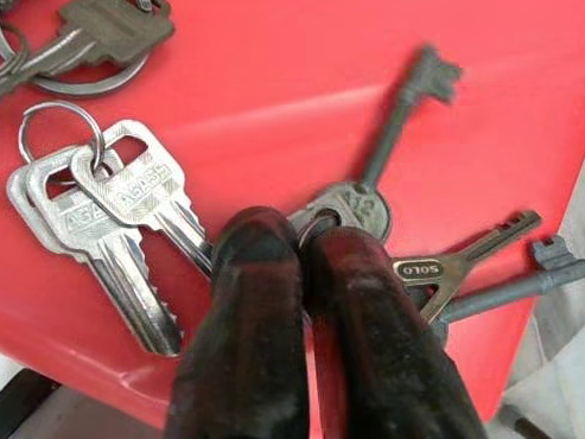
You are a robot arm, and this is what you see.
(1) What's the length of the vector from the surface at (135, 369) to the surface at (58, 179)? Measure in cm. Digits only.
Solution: 4.4
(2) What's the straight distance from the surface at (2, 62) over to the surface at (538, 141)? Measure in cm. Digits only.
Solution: 13.6
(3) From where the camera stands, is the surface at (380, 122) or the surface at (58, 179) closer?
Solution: surface at (58, 179)
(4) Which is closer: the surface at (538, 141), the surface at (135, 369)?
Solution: surface at (135, 369)
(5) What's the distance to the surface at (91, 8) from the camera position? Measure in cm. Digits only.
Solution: 10.5
